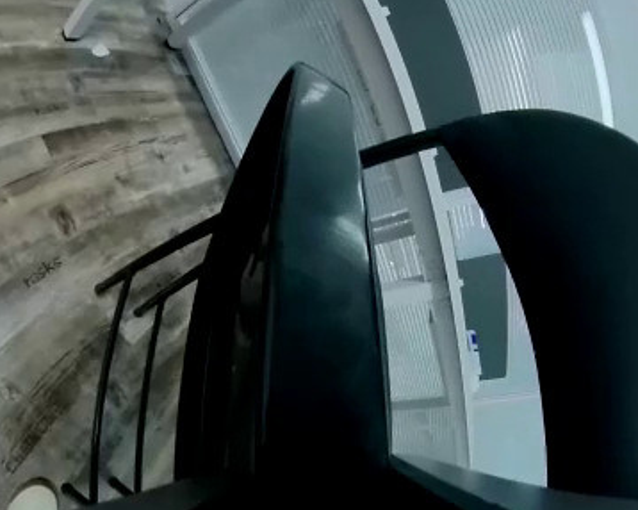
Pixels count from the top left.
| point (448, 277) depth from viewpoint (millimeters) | 555 |
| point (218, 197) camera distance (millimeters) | 1078 |
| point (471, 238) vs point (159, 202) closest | point (159, 202) |
